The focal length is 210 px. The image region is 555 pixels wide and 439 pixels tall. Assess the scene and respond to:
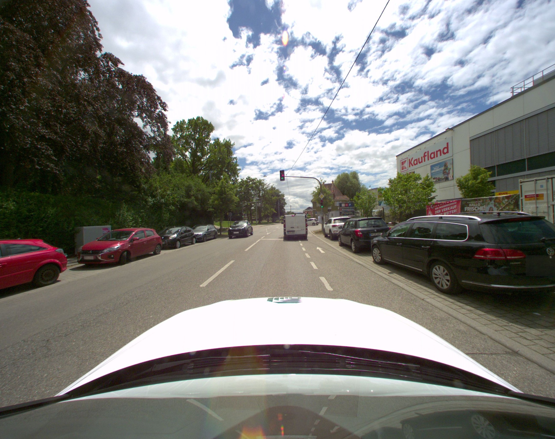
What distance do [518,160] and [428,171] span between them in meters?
10.7

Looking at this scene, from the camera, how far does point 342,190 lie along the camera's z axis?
72649mm

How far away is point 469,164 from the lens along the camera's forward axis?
23074 millimetres

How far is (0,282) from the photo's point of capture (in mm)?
5046

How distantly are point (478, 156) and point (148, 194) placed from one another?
32.8 m

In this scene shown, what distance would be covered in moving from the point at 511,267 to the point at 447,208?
15364 millimetres

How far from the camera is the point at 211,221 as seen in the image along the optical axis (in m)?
29.3

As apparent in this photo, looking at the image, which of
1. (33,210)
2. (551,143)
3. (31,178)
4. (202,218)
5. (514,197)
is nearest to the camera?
(33,210)

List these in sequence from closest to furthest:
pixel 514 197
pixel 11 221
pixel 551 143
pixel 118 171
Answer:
pixel 11 221 < pixel 514 197 < pixel 118 171 < pixel 551 143

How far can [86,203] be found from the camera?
488 inches

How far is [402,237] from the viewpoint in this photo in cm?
533

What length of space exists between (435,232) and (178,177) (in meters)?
27.0

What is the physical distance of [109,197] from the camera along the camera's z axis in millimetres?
15226

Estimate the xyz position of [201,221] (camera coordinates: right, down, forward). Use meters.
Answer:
(-10.39, 0.37, 27.10)

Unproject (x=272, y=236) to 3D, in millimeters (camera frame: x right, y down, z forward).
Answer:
(-839, 1659, 19090)

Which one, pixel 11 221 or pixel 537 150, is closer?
pixel 11 221

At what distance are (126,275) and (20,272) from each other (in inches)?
88.4

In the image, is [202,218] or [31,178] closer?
[31,178]

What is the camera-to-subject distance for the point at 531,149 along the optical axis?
17522mm

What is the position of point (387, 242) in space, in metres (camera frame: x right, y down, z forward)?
(3.14, 0.71, 6.15)

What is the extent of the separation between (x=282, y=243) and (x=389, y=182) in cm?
1951

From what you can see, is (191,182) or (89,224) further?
(191,182)

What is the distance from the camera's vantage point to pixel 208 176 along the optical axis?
108ft
